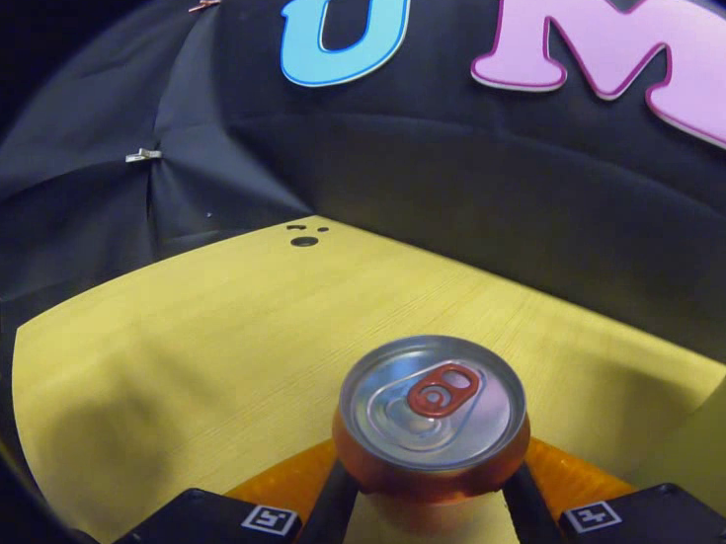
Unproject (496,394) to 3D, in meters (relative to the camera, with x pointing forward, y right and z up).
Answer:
(0.083, 0.039, -0.042)

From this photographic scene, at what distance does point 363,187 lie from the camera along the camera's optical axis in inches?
22.62

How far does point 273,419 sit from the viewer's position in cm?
23.3

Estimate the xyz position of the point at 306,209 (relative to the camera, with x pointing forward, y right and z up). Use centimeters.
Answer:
(73.1, -13.6, 16.6)

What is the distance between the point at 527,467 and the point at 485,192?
406 millimetres

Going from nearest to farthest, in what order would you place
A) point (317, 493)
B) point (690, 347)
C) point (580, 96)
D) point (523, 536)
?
1. point (523, 536)
2. point (317, 493)
3. point (580, 96)
4. point (690, 347)

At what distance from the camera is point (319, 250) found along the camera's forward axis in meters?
0.57

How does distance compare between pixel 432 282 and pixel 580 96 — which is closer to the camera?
pixel 580 96

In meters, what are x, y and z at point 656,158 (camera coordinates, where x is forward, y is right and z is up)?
(0.213, 0.304, 0.159)

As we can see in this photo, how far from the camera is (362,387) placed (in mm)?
93

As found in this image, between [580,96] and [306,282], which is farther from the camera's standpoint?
[306,282]

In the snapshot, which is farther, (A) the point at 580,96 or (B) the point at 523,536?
(A) the point at 580,96

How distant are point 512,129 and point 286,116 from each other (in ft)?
1.43

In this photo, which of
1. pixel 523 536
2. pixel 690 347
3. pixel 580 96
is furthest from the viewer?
pixel 690 347

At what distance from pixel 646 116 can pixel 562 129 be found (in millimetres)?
108

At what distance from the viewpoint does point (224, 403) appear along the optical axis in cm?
24.5

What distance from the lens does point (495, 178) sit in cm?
38.7

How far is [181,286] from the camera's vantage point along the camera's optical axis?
1.410 feet

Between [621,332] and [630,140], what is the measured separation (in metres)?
0.31

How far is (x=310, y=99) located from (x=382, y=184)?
23.5 centimetres

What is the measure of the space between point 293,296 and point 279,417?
0.21m

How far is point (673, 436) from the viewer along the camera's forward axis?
0.530ft

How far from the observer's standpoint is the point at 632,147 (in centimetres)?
23.0
